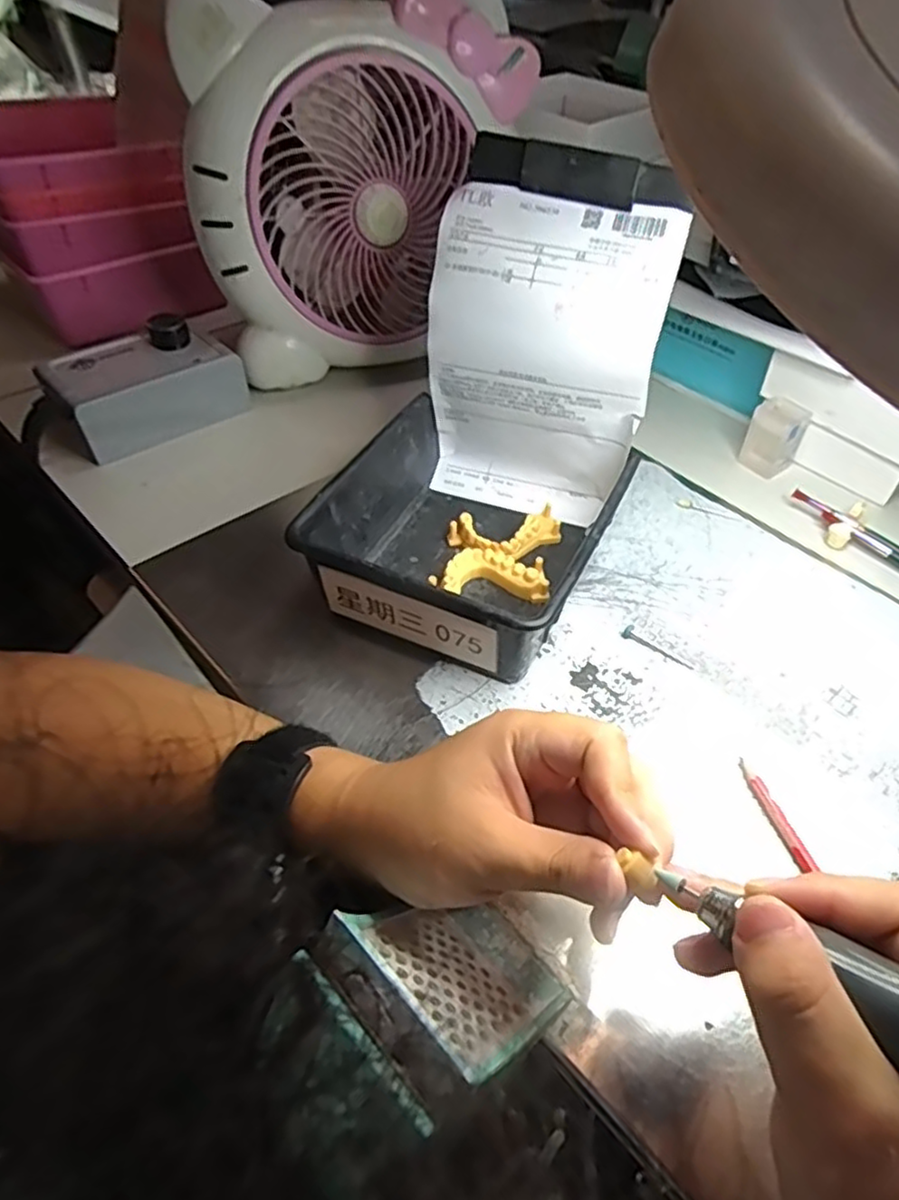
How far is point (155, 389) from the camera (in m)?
0.513
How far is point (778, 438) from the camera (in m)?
0.539
